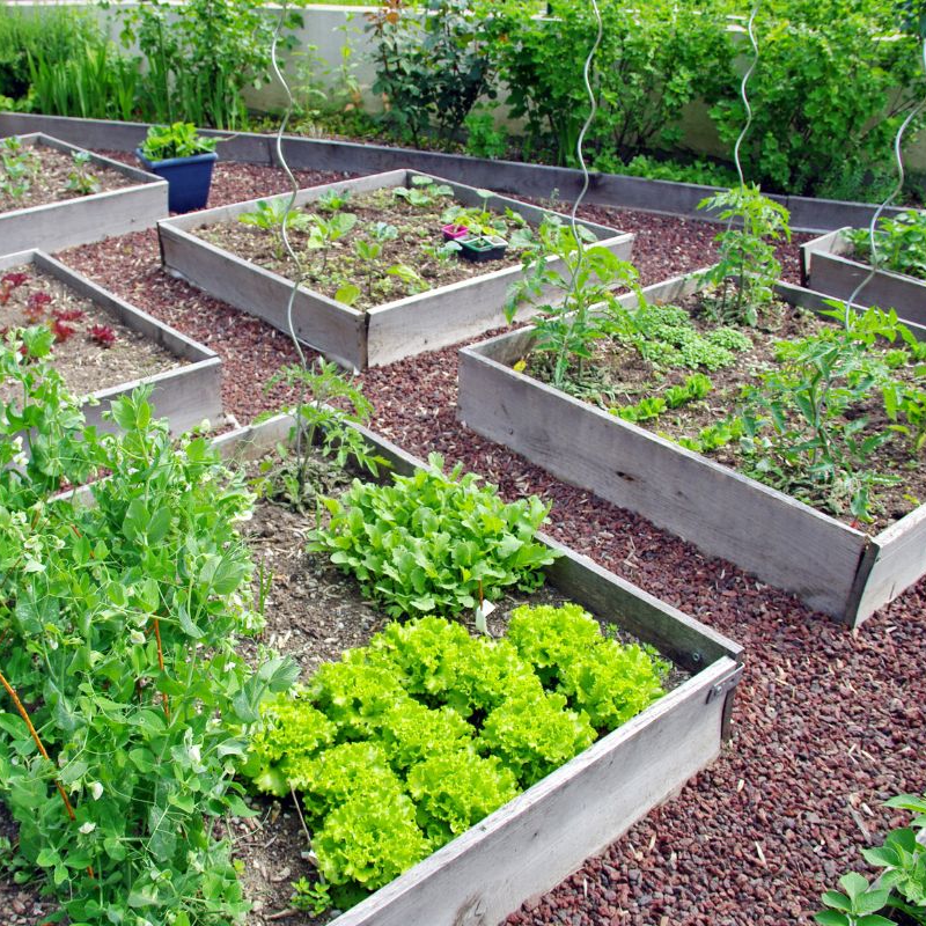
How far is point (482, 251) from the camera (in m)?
5.246
